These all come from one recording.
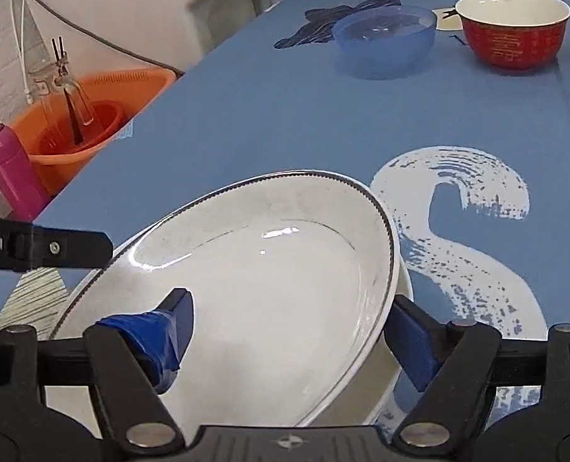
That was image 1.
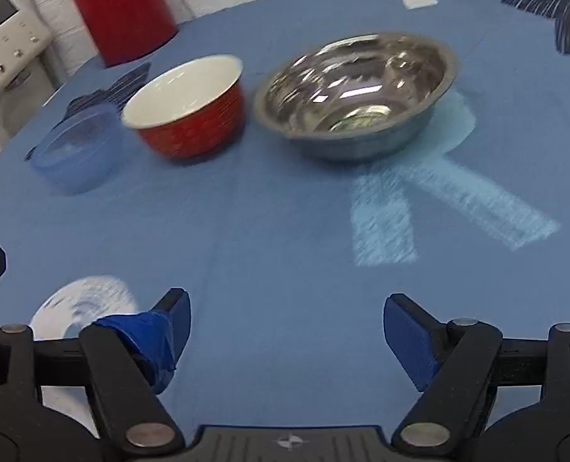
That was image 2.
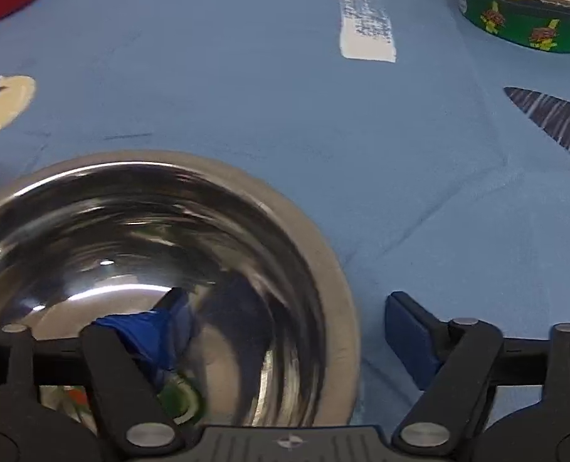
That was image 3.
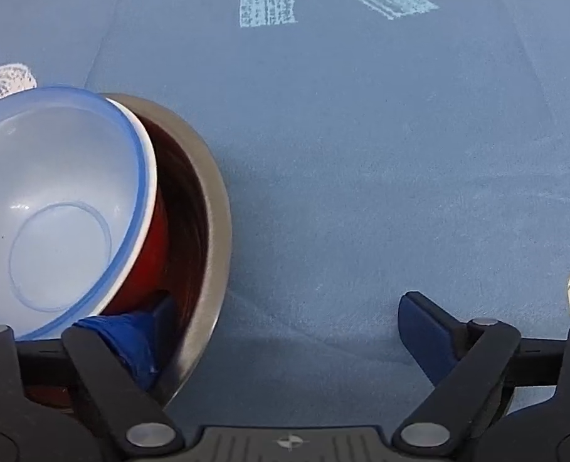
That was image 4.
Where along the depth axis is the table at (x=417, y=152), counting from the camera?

Looks like 0.195 meters.

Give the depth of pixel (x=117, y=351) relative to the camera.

0.094 meters, roughly.

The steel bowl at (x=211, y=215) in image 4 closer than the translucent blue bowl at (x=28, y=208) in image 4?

yes

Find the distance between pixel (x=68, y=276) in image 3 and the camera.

0.157 meters or so.

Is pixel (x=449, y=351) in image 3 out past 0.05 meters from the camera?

yes

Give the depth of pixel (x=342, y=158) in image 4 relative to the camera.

It's roughly 0.200 meters from the lens.

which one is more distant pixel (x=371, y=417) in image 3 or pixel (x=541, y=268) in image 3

Pixel (x=541, y=268) in image 3 is deeper.

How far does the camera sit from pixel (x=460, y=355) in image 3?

Roughly 0.082 meters.

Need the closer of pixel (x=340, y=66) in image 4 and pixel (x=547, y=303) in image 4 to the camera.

Looks like pixel (x=547, y=303) in image 4.

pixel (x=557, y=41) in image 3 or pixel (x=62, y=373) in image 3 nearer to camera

Pixel (x=62, y=373) in image 3 is nearer the lens.

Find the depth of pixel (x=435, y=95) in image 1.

Roughly 0.367 meters from the viewpoint.

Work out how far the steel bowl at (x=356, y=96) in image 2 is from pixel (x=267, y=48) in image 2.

That's roughly 0.224 meters.

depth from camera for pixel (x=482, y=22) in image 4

Estimated at 0.228 meters.

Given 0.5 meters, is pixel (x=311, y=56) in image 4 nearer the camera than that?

yes

